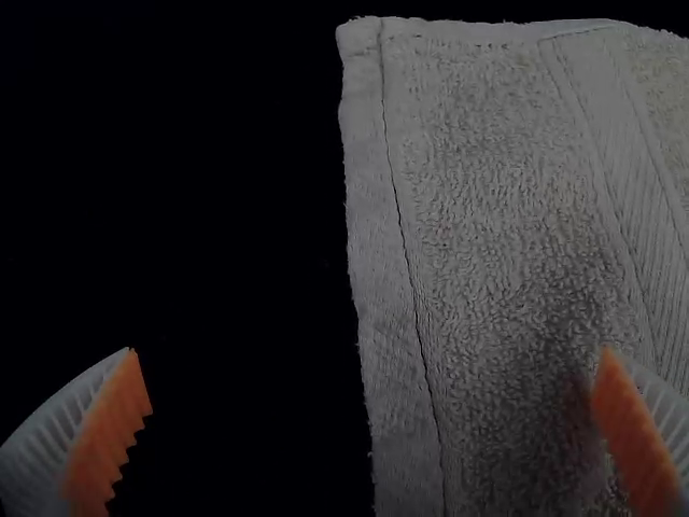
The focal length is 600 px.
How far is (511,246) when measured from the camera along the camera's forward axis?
0.136 meters

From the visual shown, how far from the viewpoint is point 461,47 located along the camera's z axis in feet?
0.528

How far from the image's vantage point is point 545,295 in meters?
0.131

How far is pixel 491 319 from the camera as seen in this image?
0.425ft

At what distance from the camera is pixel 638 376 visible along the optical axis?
0.106m

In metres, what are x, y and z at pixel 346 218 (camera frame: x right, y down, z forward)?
(-0.007, -0.012, 0.140)

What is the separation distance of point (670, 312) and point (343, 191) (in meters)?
0.086

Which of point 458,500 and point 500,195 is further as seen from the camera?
point 500,195

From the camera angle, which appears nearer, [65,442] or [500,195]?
[65,442]

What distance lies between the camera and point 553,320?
0.422 feet

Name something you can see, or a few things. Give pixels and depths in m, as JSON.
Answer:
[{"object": "towel", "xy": [495, 238], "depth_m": 0.137}]

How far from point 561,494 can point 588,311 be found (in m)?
0.043

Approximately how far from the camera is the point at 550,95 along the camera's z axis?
15.4 centimetres

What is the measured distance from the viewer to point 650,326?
0.416ft

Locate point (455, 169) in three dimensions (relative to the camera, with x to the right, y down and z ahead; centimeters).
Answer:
(2.0, -2.5, 14.4)

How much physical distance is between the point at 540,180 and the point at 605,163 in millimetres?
20

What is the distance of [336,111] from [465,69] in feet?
0.128

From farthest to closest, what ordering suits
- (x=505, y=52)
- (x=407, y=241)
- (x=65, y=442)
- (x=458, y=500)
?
1. (x=505, y=52)
2. (x=407, y=241)
3. (x=458, y=500)
4. (x=65, y=442)
